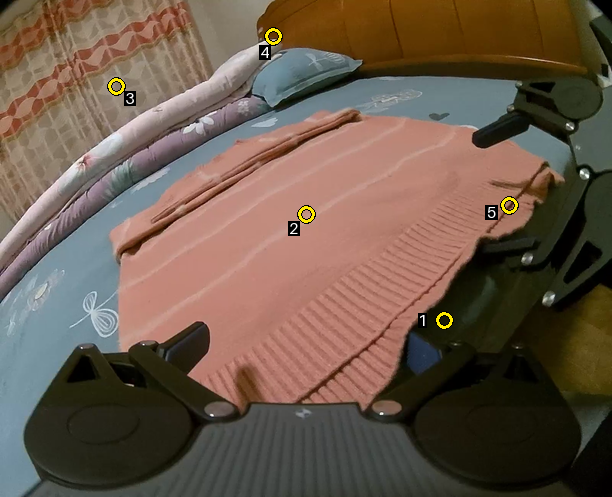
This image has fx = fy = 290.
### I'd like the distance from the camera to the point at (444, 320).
Approximately 5.9 inches.

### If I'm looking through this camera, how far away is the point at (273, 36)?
Depth: 52.1 inches.

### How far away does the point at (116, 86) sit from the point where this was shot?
66.1 inches.

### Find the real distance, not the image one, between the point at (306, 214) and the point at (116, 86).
Straight line: 100.1 inches.

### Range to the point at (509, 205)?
7.4 inches from the camera.

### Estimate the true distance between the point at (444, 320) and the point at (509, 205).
Looks like 4.9 inches.

